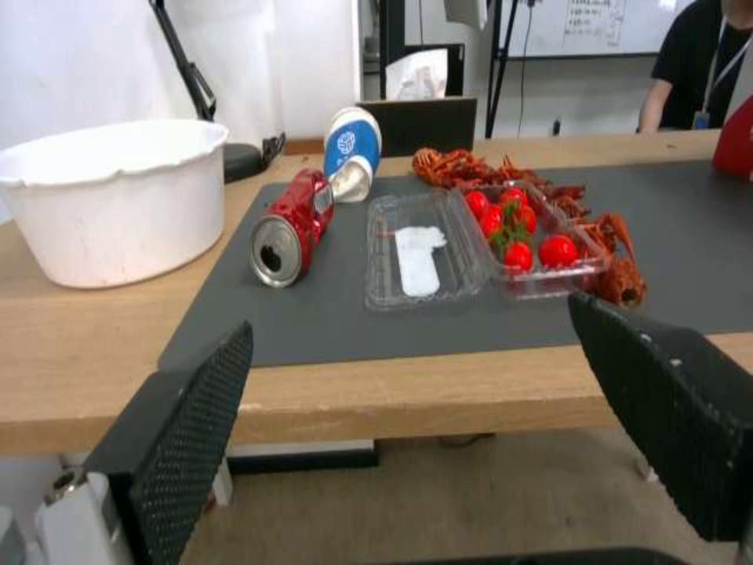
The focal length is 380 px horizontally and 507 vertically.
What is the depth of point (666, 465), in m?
0.081
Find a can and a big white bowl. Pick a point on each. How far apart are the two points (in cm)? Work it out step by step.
Can: at (354, 136), depth ~ 57.1 cm
Big white bowl: at (114, 205), depth ~ 34.5 cm
Gap in the image plane ~ 23.4 cm
Depth gap = 57.1 - 34.5 = 22.6 cm
Total distance = sqrt(gap in the image plane**2 + depth gap**2) = sqrt(23.4**2 + 22.6**2) = 32.5 cm
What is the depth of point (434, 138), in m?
0.740
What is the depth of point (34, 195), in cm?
33.0
